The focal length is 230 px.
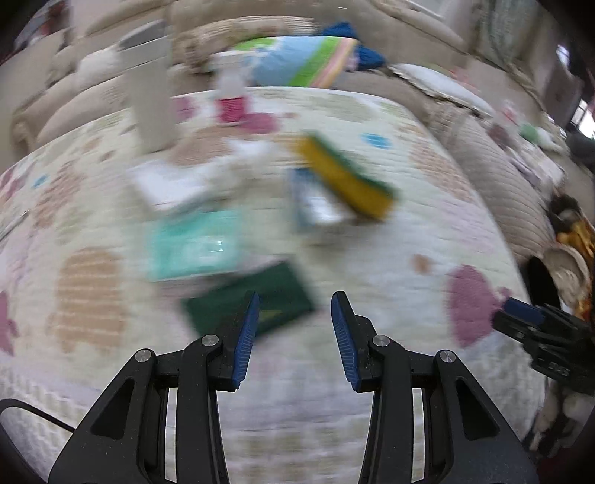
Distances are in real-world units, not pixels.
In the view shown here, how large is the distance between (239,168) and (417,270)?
0.190m

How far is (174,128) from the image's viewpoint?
0.243 metres

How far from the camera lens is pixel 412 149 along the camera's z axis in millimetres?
308

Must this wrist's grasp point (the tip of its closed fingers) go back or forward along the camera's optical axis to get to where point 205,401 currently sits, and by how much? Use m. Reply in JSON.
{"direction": "back", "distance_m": 0.081}

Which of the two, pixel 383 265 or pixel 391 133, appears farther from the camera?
pixel 391 133

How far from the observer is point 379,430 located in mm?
41

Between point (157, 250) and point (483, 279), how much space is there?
0.322 meters

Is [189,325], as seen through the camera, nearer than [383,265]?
Yes

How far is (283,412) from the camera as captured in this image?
0.122 metres

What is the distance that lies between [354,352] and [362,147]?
0.280 meters

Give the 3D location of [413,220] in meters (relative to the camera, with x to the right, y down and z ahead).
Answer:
(0.129, -0.025, 0.225)

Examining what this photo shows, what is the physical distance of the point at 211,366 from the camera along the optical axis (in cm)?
6.7

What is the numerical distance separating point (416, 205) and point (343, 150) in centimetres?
11.5

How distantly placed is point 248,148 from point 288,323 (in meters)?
0.160

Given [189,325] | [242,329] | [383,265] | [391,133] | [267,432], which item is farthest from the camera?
[391,133]

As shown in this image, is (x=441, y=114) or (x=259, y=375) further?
(x=441, y=114)

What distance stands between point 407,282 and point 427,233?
0.071 metres

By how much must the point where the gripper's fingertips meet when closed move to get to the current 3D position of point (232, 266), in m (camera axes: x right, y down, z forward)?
(-0.042, -0.019, 0.022)

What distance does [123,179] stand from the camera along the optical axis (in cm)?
21.5

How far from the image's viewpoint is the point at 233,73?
0.226 m

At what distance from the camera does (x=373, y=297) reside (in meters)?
0.174

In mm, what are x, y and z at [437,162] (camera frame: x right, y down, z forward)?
(231, -132, 303)

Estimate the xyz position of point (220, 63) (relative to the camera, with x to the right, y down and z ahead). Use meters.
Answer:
(-0.092, -0.224, 0.210)

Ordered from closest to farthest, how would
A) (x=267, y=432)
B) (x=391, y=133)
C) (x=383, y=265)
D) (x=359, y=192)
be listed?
1. (x=267, y=432)
2. (x=359, y=192)
3. (x=383, y=265)
4. (x=391, y=133)

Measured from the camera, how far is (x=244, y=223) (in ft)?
0.649

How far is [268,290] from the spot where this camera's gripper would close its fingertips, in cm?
3.9

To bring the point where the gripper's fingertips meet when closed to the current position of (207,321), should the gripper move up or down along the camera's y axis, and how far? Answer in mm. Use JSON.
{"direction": "down", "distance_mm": 21}
